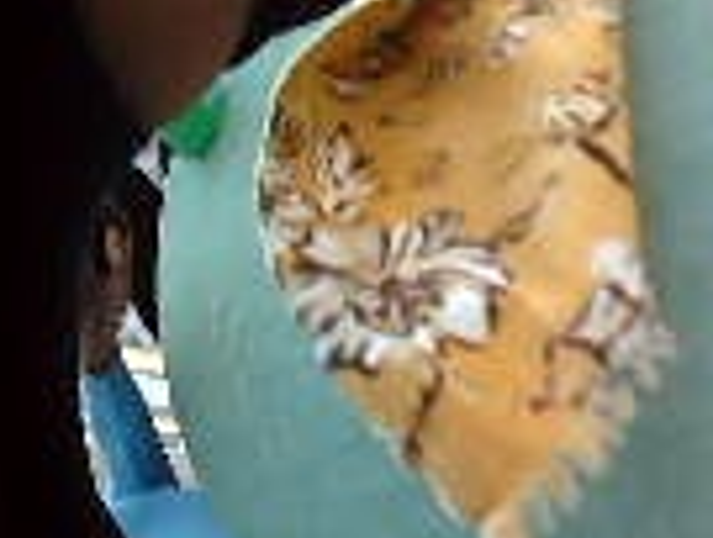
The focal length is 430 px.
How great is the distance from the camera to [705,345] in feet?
0.39

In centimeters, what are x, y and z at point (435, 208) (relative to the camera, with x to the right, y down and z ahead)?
(3.2, -2.4, 18.0)

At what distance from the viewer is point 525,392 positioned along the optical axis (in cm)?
12.4

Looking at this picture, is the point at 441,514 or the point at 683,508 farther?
the point at 441,514

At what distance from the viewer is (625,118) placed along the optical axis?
13.6 centimetres

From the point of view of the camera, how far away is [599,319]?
0.12 metres

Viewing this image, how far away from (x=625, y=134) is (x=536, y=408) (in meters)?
0.10

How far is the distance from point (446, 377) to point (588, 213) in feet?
0.23

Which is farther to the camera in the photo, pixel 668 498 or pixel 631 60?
pixel 631 60

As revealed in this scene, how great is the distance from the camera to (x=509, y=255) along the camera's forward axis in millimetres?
148

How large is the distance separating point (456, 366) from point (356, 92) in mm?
165

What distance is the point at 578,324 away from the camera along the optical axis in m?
0.12

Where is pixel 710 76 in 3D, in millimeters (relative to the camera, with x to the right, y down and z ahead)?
(143, -88, 130)

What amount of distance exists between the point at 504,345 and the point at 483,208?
5.8 cm

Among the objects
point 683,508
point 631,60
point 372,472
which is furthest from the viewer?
point 372,472

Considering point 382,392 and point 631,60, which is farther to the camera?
point 631,60

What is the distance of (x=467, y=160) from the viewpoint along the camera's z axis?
7.02 inches

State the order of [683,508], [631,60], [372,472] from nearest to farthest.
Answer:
[683,508]
[631,60]
[372,472]

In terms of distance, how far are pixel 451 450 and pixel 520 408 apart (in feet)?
0.08

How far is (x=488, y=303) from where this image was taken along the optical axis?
0.14 metres

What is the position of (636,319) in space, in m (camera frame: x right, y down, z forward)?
(0.089, 0.019, 0.121)

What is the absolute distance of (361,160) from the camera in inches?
8.37

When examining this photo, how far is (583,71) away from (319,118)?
13.8 cm
